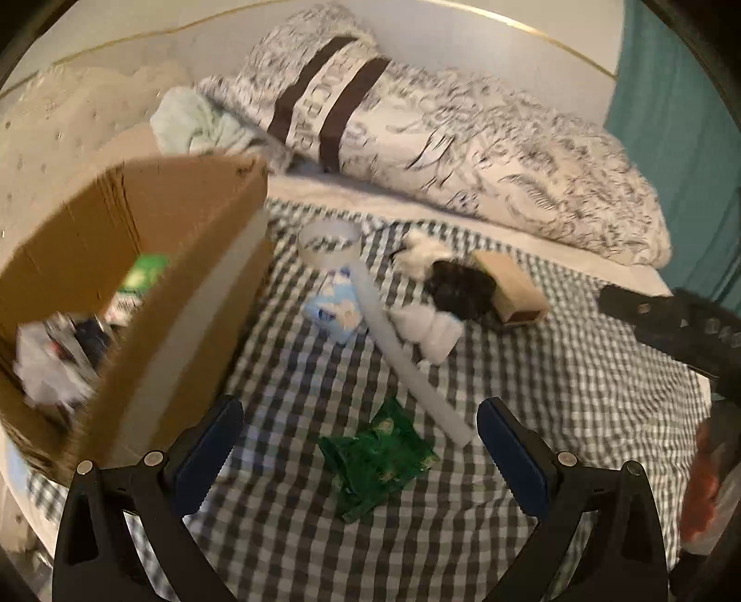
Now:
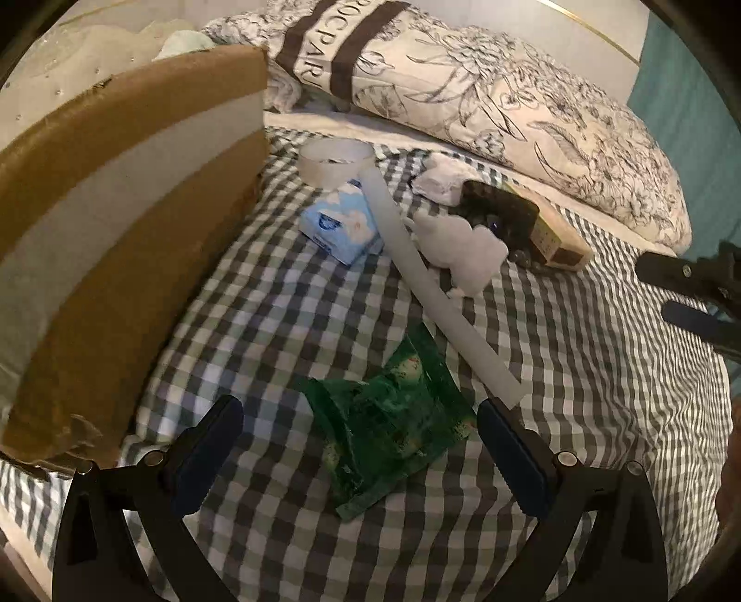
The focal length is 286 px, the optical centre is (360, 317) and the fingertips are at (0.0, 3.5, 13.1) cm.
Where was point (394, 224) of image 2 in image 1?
[376, 312]
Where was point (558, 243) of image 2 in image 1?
[513, 308]
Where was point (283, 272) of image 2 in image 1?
[295, 354]
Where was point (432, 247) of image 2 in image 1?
[404, 330]
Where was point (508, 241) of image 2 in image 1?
[471, 310]
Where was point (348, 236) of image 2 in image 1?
[342, 324]
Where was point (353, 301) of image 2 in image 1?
[348, 375]
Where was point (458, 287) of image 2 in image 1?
[426, 358]
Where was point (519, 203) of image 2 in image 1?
[480, 277]
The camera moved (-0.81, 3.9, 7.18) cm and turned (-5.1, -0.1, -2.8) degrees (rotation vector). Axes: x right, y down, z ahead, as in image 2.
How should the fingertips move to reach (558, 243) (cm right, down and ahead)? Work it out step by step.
In image 1: (513, 308)
Lens distortion: too large to triangulate
Estimated depth ≈ 19.7 cm
Right of the camera ≈ 17.1 cm
Down from the camera ≈ -6.3 cm
Offset = (right, down, depth) - fingertips = (17.1, -6.3, 19.7) - (0.0, 3.5, 13.1) = (17.1, -9.8, 6.6) cm
If I closed now, would that point be between the fingertips? no
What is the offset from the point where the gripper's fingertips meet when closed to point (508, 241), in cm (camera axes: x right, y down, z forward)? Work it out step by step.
In image 1: (471, 310)
Lens distortion: too large to triangulate
Estimated depth ≈ 22.4 cm
Right of the camera ≈ 13.2 cm
Down from the camera ≈ -6.7 cm
Offset = (right, down, depth) - fingertips = (13.2, -6.7, 22.4) - (0.0, 3.5, 13.1) = (13.2, -10.2, 9.3) cm
If I closed now, would that point be between the fingertips? no
